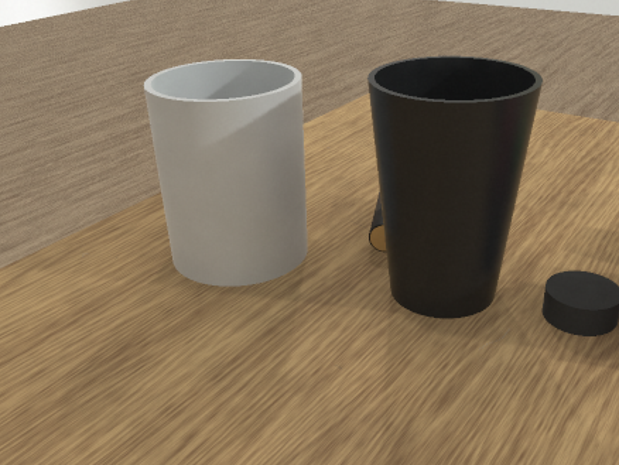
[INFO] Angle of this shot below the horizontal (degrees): 27 deg
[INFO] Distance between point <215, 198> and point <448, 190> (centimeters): 12.0 centimetres
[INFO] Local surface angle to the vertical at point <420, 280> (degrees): 6 deg
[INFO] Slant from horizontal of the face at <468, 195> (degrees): 84 deg
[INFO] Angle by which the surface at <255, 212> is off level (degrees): 89 deg
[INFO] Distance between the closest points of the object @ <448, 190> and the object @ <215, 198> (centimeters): 4.3 centimetres
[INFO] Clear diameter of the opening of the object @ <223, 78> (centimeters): 7.4 centimetres
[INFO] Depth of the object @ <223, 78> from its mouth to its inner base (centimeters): 9.7 centimetres
